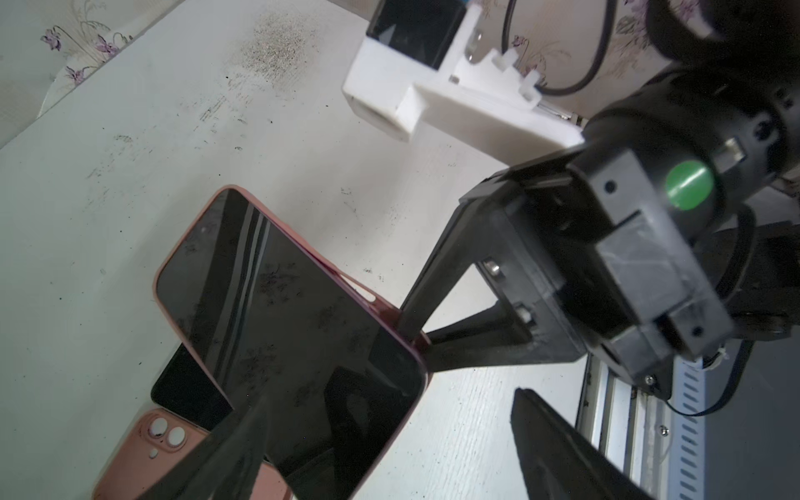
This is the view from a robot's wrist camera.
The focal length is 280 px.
(1) What is the current distance between the fingertips and the pink soft-rubber phone case at pixel 134,471?
Solution: 296 millimeters
